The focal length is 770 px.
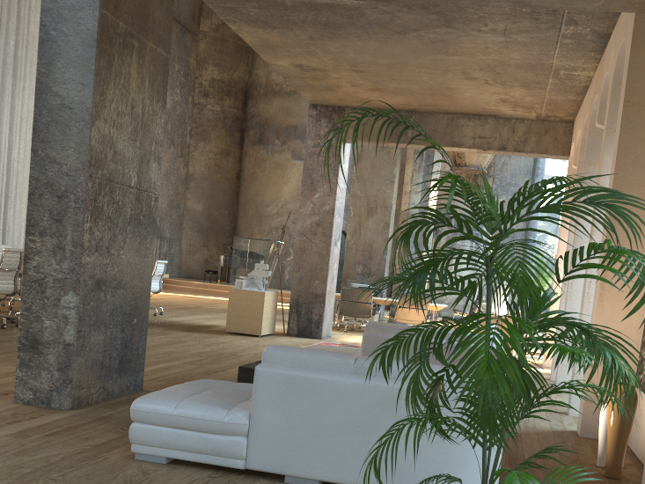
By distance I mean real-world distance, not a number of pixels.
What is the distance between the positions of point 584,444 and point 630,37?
3.35 m

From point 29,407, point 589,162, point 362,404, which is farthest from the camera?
point 589,162

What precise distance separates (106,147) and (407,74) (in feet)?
18.9

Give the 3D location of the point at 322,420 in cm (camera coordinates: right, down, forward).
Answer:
(0, 94, 403)

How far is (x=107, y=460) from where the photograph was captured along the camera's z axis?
421 centimetres

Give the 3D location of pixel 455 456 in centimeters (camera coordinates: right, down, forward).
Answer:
(68, 110, 386)

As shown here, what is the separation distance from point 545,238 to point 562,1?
37.3 meters

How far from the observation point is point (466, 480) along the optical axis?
3.84 m

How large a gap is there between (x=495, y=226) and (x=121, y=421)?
127 inches

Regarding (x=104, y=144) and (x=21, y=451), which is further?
(x=104, y=144)

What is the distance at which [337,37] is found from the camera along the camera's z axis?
933 centimetres

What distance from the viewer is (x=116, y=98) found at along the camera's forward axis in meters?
5.79

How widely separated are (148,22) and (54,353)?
2596mm

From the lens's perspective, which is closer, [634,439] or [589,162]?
[634,439]

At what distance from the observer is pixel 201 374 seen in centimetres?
770

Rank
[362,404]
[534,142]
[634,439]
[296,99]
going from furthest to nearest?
1. [296,99]
2. [534,142]
3. [634,439]
4. [362,404]

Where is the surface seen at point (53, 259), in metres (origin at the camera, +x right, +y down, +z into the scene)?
(-1.87, 0.13, 5.50)

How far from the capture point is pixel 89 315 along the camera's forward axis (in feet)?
18.4

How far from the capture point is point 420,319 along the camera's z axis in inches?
585

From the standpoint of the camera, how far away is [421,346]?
2.81 meters

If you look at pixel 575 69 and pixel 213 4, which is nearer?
pixel 213 4

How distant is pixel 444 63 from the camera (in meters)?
9.86

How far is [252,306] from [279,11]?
5.01 meters
